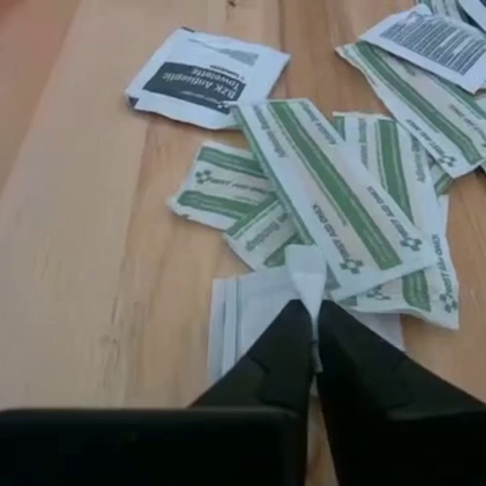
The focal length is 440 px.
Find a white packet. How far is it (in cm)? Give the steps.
Pixel: (208, 69)
Edges: (146, 63), (268, 95)
Span in the image = sqrt((268 - 146)^2 + (95 - 63)^2) = 126 px
Real span ≈ 5.4 cm
Depth = focal length * real span / span in the image = 440 * 5.4 / 126 = 18.9 cm
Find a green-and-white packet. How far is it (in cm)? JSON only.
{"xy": [226, 186], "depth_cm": 14.8}
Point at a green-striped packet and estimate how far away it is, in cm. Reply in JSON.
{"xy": [436, 110], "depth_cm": 17.2}
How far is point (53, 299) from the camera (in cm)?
12.3
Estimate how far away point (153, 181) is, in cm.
14.9
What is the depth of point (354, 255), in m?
0.129
